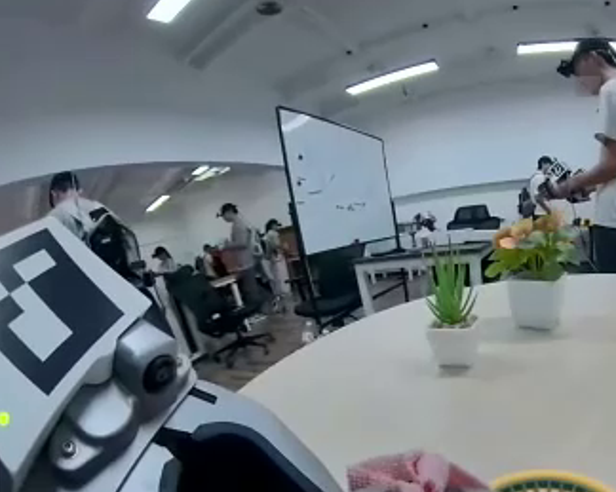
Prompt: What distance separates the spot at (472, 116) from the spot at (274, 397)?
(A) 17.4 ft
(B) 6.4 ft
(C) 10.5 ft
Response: A

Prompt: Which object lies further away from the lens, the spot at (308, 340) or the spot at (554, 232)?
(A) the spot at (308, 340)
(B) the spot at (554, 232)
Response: A

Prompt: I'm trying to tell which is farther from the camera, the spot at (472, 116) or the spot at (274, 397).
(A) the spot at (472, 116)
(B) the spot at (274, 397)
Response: A

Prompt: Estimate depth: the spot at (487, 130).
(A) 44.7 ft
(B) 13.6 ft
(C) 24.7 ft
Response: B

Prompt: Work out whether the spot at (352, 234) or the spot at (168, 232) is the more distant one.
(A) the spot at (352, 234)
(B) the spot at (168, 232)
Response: B

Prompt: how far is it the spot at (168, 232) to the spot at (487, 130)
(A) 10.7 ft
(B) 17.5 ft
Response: B

